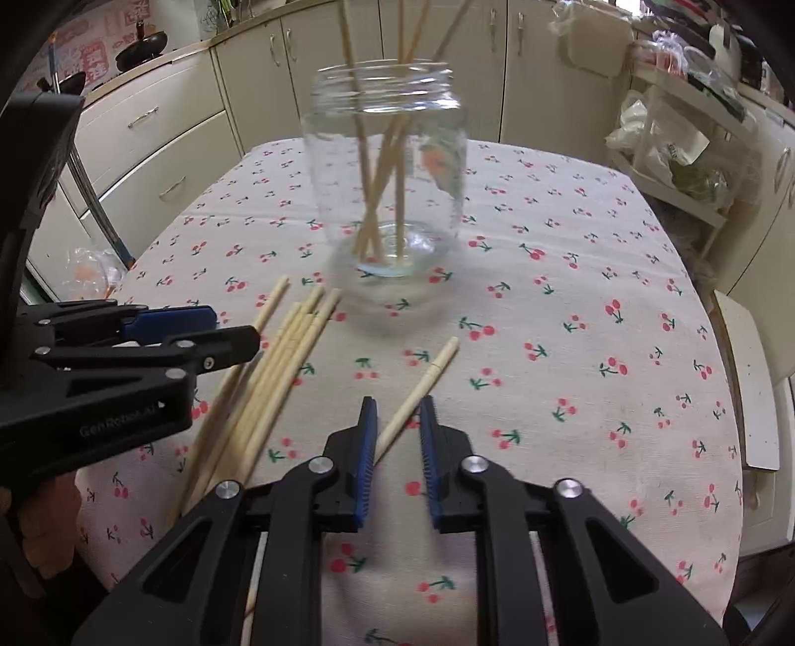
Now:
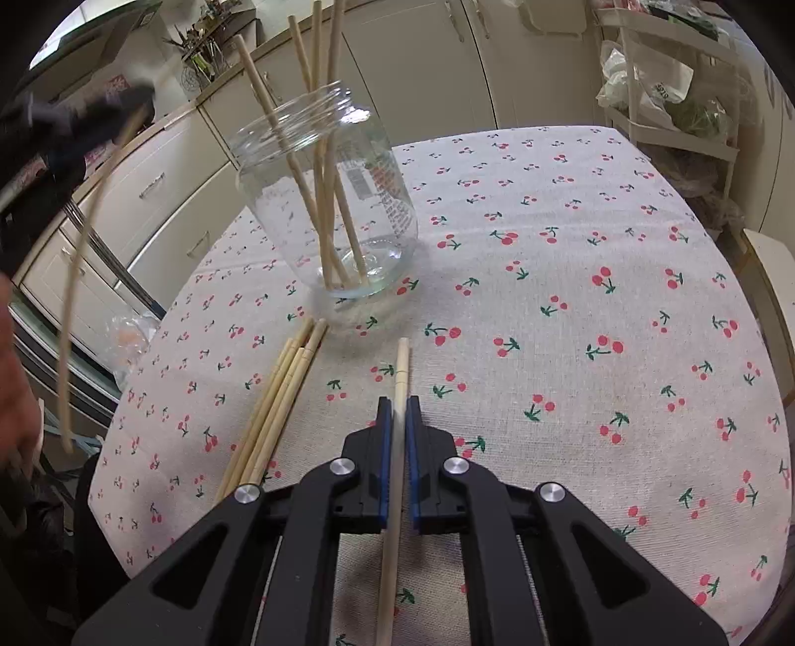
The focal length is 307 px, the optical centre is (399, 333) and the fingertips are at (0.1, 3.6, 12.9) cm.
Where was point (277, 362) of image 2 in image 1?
[282, 325]
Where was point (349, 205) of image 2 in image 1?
[405, 183]
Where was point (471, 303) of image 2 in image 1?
[503, 306]
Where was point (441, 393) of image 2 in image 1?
[478, 386]
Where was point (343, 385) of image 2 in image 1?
[373, 364]
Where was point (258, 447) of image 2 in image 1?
[256, 419]
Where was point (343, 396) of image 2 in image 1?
[373, 376]
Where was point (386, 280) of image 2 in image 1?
[416, 265]
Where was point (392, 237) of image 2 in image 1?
[422, 224]
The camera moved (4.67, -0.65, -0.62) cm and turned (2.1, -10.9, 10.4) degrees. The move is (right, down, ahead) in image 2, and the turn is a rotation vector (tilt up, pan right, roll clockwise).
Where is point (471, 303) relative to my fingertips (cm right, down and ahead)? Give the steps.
Same point in image 1: (503, 306)
Lens distortion: small
Corrected for the turn = (503, 306) rotated by (-2.1, 10.9, -10.4) degrees = (566, 290)
Disparity in x = 566 - 471 = 95 px
Pixels from centre = 566 - 399 = 167 px
Depth = (focal length * move right - pixels from centre * move ahead) / disparity = (307 * 4.67 - 167 * (-0.62)) / 95 = (1433.69 - (-103.54)) / 95 = 1537.23 / 95 = 16.2 cm
Right of the camera = (x - centre x) * depth / focal length = (471 - 399) * 16.2 / 307 = 3.8 cm
Down from the camera = (y - centre y) * depth / focal length = (303 - 333) * 16.2 / 307 = -1.6 cm
From the fingertips = (right, down, depth) - fingertips = (3.8, -1.6, 16.2) - (0.1, 3.6, 12.9) = (3.7, -5.2, 3.3) cm
Between the fingers? no
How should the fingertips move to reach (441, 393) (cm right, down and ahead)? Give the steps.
Same point in image 1: (478, 386)
Lens distortion: small
Corrected for the turn = (478, 386) rotated by (-2.1, 10.9, -10.4) degrees = (555, 380)
Disparity in x = 555 - 441 = 114 px
Pixels from centre = 555 - 399 = 156 px
Depth = (focal length * move right - pixels from centre * move ahead) / disparity = (307 * 4.67 - 156 * (-0.62)) / 114 = (1433.69 - (-96.72)) / 114 = 1530.41 / 114 = 13.4 cm
Right of the camera = (x - centre x) * depth / focal length = (441 - 399) * 13.4 / 307 = 1.8 cm
Down from the camera = (y - centre y) * depth / focal length = (393 - 333) * 13.4 / 307 = 2.6 cm
From the fingertips = (right, down, depth) - fingertips = (1.8, 2.6, 13.4) - (0.1, 3.6, 12.9) = (1.7, -1.0, 0.5) cm
Between the fingers? maybe
